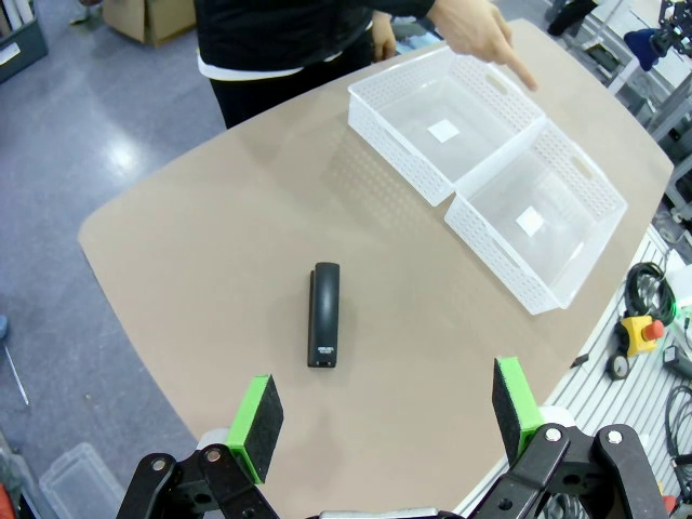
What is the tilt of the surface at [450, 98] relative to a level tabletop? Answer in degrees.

1

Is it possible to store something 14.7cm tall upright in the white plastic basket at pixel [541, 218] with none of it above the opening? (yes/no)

No

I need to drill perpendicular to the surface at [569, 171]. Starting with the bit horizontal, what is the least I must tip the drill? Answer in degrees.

6

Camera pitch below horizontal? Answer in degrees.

65

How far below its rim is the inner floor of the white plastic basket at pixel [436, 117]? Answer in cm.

7.2

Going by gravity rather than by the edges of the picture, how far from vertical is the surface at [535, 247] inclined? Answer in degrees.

89

